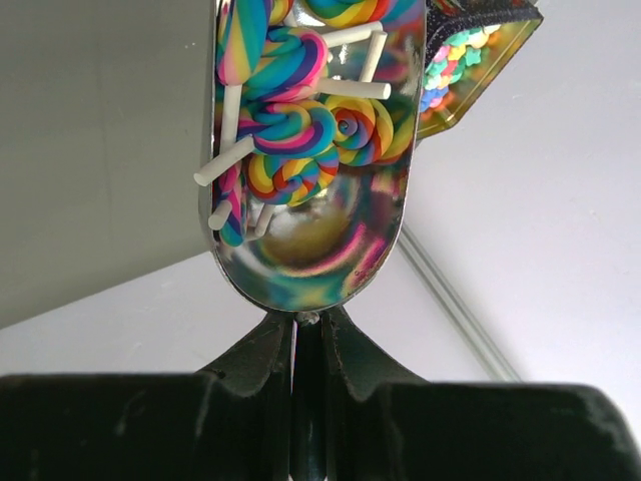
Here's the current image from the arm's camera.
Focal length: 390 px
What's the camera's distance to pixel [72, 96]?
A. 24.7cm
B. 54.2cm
A

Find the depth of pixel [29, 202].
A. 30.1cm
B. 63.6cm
A

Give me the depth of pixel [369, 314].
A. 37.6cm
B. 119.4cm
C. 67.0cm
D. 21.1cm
C

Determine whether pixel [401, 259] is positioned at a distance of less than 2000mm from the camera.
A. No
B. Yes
B

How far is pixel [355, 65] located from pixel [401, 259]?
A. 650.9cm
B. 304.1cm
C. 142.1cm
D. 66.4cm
D

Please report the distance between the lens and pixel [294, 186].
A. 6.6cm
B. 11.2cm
B

